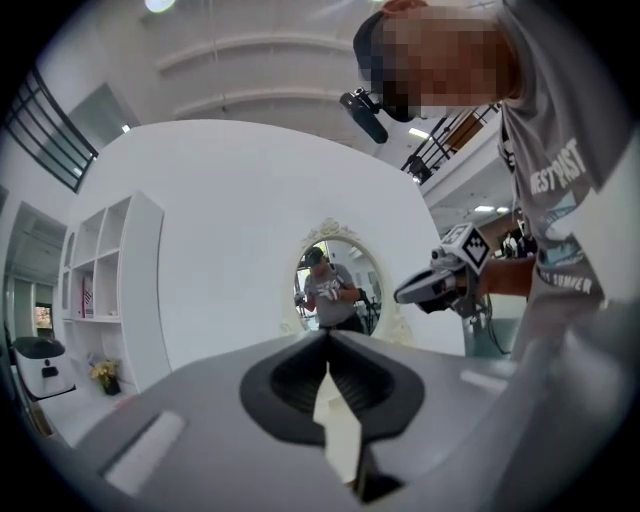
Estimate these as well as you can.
The camera is separated from the point at (396, 148) by 149.5 inches.
From where the picture was taken, the point at (401, 186) is about 42.1 inches away.
From the lens, the point at (295, 294) is about 26.7 inches away.
